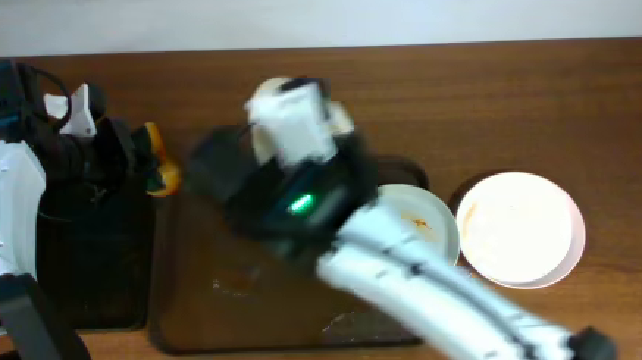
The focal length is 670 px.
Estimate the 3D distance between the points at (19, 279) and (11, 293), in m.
0.012
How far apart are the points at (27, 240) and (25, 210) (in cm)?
3.3
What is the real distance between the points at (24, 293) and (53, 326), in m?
0.038
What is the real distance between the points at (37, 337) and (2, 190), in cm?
15.0
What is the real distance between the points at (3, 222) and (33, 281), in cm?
7.9
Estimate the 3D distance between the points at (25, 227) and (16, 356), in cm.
11.3
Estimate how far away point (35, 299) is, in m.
0.487
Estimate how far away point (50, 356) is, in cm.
49.8
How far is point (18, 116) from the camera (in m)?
0.626
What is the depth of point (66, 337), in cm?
52.5
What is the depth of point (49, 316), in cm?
50.2
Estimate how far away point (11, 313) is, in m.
0.481
